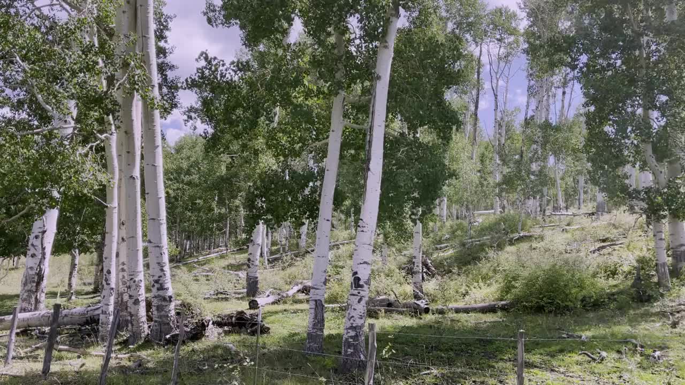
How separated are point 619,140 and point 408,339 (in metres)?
10.5

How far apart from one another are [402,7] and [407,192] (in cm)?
412

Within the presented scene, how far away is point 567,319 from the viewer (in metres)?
12.2

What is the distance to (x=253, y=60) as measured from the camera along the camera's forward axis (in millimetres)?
13789

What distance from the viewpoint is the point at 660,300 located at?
42.0ft

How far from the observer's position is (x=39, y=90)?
8.45 meters

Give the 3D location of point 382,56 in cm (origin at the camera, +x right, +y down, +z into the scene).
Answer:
(85, -288, 866)

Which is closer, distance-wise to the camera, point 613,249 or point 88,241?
point 613,249

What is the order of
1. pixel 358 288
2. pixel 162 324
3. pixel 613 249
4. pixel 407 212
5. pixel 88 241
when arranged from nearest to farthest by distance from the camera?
1. pixel 358 288
2. pixel 162 324
3. pixel 407 212
4. pixel 613 249
5. pixel 88 241

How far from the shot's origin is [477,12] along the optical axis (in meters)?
26.0

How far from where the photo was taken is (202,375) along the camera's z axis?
7375 millimetres

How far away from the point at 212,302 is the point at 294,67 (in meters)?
11.4

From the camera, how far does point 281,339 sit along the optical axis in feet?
33.8

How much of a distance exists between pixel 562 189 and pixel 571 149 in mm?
26750

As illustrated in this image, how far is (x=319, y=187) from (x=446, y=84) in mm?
4352

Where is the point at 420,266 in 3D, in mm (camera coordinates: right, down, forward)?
(3134, 2962, 16422)

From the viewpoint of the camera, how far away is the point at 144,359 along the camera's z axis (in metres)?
8.55

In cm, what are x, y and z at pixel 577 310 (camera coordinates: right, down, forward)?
(748, 377, 1298)

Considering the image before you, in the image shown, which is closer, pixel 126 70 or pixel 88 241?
pixel 126 70

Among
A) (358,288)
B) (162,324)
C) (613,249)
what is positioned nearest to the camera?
(358,288)

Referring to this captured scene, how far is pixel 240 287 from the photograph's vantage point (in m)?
21.5

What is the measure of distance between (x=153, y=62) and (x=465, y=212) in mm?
44204

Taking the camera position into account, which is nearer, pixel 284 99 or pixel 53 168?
pixel 53 168
